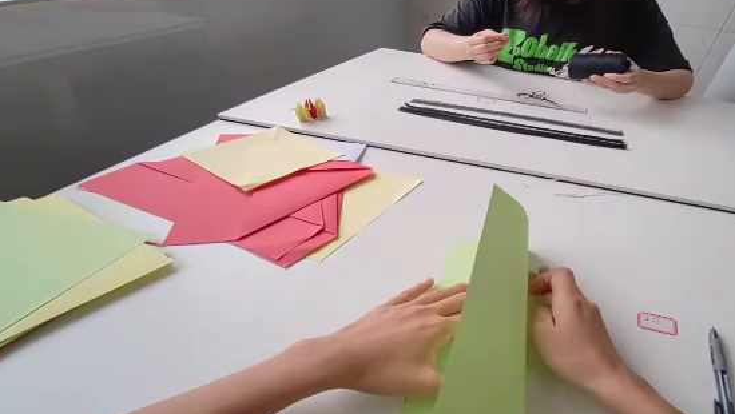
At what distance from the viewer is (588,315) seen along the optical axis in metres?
0.292

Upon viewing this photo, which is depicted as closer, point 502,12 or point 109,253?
point 109,253

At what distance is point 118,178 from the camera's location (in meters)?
0.637

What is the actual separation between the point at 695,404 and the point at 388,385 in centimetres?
24.7

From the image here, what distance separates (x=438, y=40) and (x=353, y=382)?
38.78 inches

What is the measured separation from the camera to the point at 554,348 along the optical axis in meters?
0.284

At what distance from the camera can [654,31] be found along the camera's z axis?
0.829 m

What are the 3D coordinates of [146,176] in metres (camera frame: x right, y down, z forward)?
(-0.257, -0.048, 0.635)

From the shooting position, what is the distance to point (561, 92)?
0.857 meters

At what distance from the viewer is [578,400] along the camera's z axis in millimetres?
278

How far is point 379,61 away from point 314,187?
0.615 meters

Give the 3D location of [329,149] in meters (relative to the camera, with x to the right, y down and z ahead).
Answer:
(-0.043, -0.106, 0.653)

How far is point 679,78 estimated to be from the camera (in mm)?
809

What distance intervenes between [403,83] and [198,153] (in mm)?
439

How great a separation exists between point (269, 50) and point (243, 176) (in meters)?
0.823

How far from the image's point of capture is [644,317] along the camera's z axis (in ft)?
1.133

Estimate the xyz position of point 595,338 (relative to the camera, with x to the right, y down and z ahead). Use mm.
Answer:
(169, 132, 277)

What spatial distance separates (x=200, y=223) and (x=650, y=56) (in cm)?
99.0

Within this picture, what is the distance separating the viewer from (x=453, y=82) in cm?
90.0
